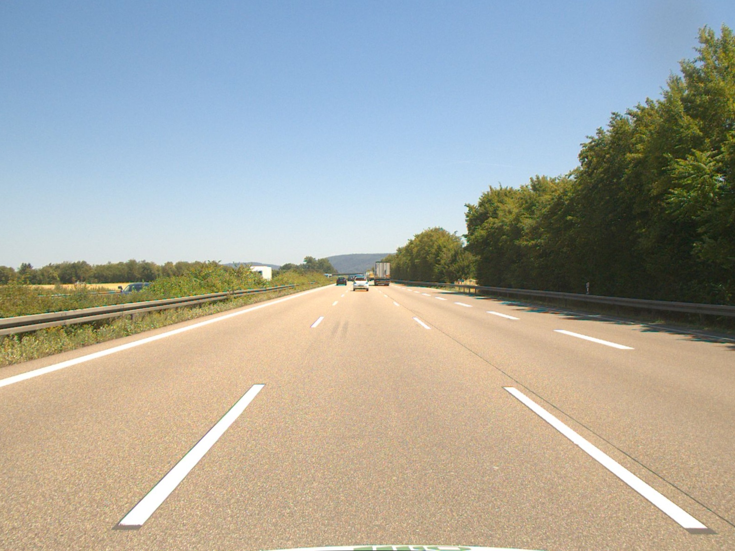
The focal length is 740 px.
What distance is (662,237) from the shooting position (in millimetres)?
31582

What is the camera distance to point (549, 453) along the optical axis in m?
6.53

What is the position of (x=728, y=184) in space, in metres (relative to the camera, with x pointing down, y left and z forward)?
(-2.97, -12.39, 25.32)

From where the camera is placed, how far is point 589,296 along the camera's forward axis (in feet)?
119

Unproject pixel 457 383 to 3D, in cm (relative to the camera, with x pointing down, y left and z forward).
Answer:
(150, -130, 1076)

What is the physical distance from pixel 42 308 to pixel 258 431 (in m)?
10.1

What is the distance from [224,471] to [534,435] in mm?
3086

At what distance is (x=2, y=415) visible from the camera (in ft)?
26.4

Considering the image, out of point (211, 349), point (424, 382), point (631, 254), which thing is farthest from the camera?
point (631, 254)

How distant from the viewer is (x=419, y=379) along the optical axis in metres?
11.2

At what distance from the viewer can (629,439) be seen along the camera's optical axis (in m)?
7.14

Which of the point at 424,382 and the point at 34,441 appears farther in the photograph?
the point at 424,382

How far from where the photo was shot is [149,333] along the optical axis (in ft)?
65.0

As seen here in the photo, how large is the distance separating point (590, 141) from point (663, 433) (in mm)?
30064

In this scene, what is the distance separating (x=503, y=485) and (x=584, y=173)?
33.4 m

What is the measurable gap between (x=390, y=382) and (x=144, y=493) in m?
5.88

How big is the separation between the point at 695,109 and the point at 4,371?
1009 inches

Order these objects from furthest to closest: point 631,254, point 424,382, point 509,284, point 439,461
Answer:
point 509,284 → point 631,254 → point 424,382 → point 439,461

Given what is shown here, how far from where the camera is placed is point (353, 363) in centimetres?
1330

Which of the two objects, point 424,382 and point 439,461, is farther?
point 424,382

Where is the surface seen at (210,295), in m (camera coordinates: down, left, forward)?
(0.83, 6.81, 32.21)

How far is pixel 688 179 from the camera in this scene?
2498cm

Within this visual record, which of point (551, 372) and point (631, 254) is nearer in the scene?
point (551, 372)
